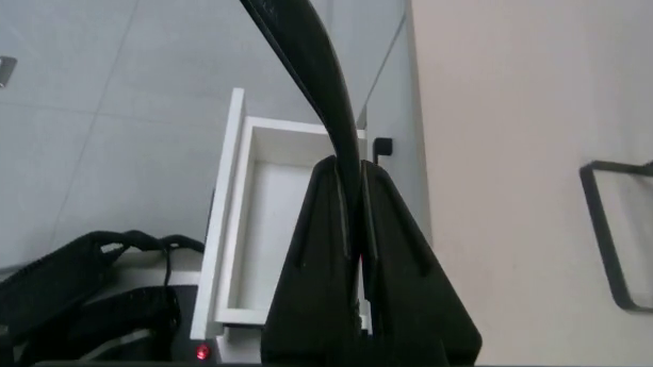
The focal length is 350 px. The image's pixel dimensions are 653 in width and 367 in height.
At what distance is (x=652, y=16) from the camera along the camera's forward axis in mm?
424

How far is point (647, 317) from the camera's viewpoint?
0.868ft

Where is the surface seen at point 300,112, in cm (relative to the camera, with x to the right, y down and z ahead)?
(-8.3, -23.1, 111.4)

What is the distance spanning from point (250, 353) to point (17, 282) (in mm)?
474

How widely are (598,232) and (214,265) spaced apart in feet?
1.360

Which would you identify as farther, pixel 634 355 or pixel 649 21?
pixel 649 21

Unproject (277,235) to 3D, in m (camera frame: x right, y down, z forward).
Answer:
(-0.091, 0.097, 0.646)

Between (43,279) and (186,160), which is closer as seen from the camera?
(43,279)

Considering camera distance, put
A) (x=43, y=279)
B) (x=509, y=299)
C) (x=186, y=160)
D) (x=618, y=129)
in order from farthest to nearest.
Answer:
(x=186, y=160) > (x=43, y=279) > (x=618, y=129) > (x=509, y=299)

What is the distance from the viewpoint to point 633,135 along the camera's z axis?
339 millimetres

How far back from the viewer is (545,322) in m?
0.247

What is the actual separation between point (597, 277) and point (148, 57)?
4.251 ft

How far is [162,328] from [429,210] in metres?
0.708

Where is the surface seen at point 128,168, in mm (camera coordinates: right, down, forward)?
(-582, -44, 1007)

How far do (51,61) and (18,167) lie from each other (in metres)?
0.379

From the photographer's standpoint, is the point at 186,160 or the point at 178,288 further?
the point at 186,160

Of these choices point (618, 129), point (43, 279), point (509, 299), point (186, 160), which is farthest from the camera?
point (186, 160)

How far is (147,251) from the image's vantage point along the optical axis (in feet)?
2.527

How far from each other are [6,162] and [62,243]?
32.0 cm

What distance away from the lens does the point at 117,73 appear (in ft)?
3.669

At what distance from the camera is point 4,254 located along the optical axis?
35.39 inches

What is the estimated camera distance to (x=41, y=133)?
3.361 ft

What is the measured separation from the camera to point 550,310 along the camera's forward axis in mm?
251
